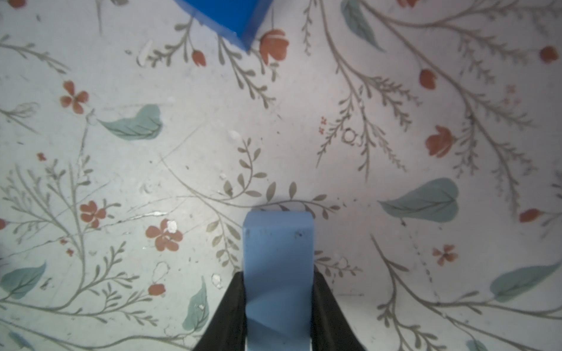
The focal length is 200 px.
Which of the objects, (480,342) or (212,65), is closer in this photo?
(212,65)

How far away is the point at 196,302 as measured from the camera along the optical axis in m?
0.10

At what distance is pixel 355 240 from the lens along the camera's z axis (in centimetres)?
9.4

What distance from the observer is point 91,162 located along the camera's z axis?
0.09 metres

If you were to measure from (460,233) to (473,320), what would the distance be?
4.6 centimetres

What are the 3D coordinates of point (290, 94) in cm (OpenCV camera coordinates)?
(0.4, -3.1, 8.1)

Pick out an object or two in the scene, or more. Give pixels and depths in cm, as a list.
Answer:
- light blue block (278, 259): 7.9 cm

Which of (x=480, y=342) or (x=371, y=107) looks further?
(x=480, y=342)

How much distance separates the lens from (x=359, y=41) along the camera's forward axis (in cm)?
7.6

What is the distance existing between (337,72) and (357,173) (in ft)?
0.13

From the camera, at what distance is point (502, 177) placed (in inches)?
3.37

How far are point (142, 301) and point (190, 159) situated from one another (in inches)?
3.07

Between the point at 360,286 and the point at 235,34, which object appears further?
the point at 360,286

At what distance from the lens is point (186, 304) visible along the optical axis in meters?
0.10

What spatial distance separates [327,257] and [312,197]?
2.9cm

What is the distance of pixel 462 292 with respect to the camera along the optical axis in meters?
0.10

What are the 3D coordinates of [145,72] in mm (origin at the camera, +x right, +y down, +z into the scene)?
(-56, -40, 81)

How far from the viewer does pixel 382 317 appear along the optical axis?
0.334ft
